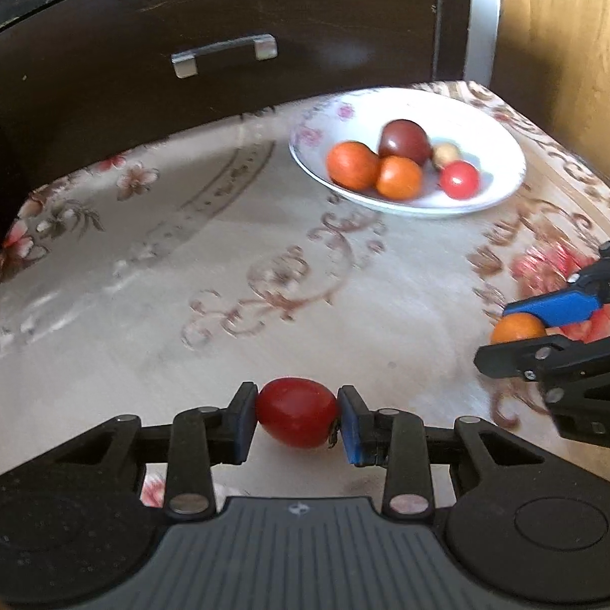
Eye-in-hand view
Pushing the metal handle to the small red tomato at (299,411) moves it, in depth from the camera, closer
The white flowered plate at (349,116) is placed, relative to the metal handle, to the right in this shot.
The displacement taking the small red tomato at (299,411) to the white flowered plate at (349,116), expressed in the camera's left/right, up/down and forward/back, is 4.7 cm to the right, 21.3 cm up and 17.4 cm forward.
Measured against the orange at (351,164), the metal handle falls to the left in the image.
